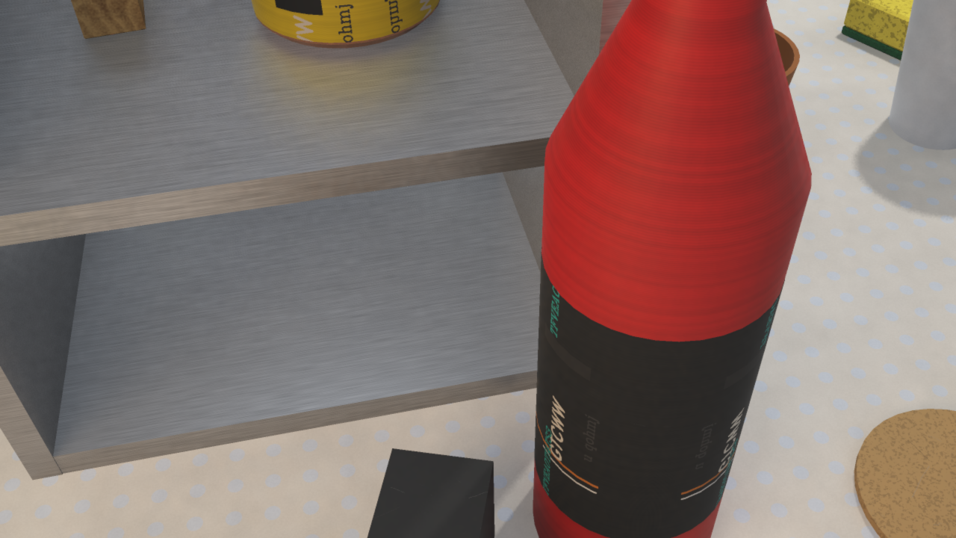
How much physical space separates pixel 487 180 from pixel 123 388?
23.0 cm

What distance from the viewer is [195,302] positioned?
0.475 m

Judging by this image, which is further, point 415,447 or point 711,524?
point 415,447

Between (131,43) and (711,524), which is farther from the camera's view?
(131,43)

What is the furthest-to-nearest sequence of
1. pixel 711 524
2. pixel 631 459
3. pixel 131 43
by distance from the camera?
1. pixel 131 43
2. pixel 711 524
3. pixel 631 459

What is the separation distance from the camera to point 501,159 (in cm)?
34.8

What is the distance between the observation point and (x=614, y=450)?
1.007 feet

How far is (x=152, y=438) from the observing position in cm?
41.3

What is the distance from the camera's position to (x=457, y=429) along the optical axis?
43.0 centimetres

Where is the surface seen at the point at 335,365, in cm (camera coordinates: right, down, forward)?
(-6.8, 4.6, 44.2)

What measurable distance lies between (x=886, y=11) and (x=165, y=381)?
532 millimetres

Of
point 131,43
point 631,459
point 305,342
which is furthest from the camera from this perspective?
point 305,342

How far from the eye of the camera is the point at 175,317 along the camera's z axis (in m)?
0.468

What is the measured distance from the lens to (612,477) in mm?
317

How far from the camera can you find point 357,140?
1.139ft

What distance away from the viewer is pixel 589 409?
0.300 m

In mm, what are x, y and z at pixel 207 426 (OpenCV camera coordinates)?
(-122, 71, 418)

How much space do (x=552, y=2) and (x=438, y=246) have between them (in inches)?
6.56

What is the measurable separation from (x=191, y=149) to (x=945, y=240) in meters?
0.406

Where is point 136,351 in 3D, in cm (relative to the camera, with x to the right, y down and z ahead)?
(-16.7, 4.0, 45.2)

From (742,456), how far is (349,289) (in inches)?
8.23

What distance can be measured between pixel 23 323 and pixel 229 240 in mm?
132
